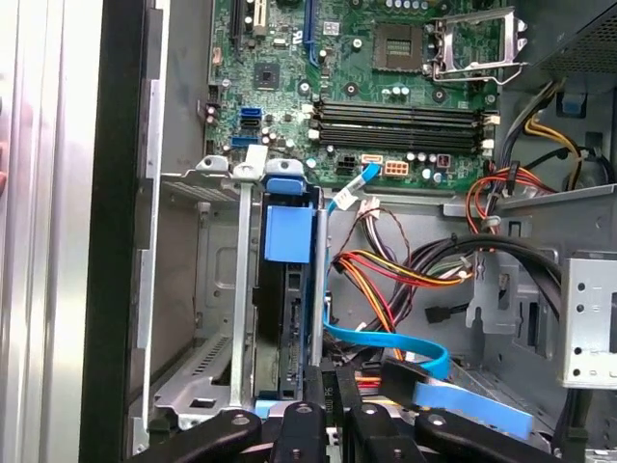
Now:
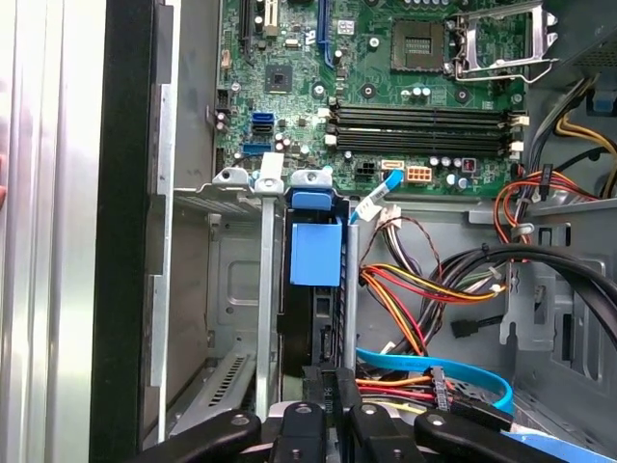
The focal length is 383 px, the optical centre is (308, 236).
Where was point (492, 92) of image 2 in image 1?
[467, 92]
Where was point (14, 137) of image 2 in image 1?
[15, 127]
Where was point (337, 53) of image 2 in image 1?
[322, 53]
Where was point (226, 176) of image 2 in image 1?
[208, 163]
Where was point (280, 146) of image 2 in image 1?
[266, 139]
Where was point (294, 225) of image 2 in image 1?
[269, 207]
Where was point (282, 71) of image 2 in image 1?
[270, 69]
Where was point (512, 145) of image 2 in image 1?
[483, 142]
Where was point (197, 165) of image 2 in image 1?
[187, 155]
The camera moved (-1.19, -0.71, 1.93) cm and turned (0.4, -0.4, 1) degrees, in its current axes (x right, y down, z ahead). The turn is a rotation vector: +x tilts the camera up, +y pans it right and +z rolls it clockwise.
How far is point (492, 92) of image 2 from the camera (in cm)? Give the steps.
Match in image 1: (467, 92)
Lens distortion: small
With the camera's turn undone = (467, 92) rotated by (-0.4, 0.4, -1) degrees = (467, 92)
Parallax in x = 467 - 492 = -25 px
Pixels from centre = 467 - 308 = 159 px
Depth = (focal length * move right - pixels from centre * move ahead) / parallax = (383 * (-1.19) - 159 * 1.93) / (-25) = (-455.77 - 306.87) / (-25) = -762.64 / (-25) = 30.5 cm
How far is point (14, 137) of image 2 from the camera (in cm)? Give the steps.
Match in image 1: (15, 127)
Lens distortion: small
With the camera's turn undone = (15, 127) rotated by (-0.4, 0.4, -1) degrees = (18, 136)
Parallax in x = 18 - 14 = 4 px, too small to triangulate
Estimated depth ≈ 32.2 cm
